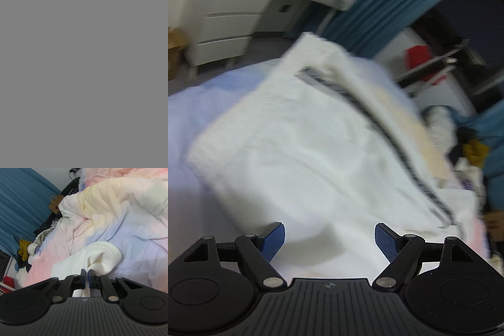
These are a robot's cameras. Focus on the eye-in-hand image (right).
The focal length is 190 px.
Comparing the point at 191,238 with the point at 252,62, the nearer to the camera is the point at 191,238.
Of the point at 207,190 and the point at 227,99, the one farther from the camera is the point at 227,99.
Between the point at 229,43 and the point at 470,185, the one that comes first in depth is the point at 229,43.
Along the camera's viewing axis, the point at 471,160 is 115 centimetres out.
